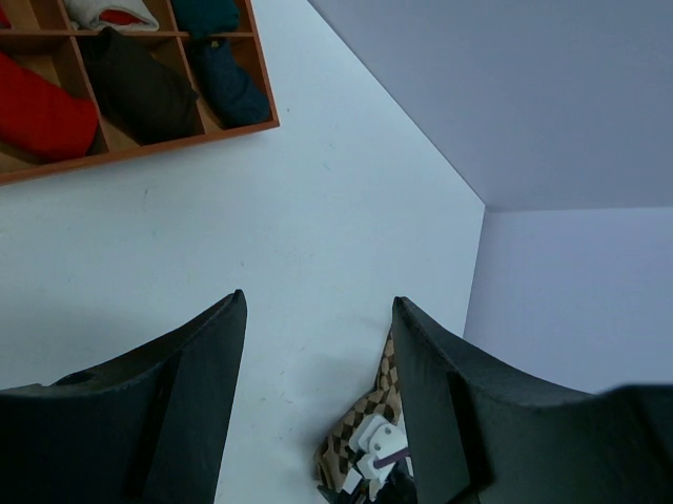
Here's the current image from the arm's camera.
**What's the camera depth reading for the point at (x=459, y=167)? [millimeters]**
824mm

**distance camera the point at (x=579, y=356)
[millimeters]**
778mm

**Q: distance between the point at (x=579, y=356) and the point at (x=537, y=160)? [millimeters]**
382mm

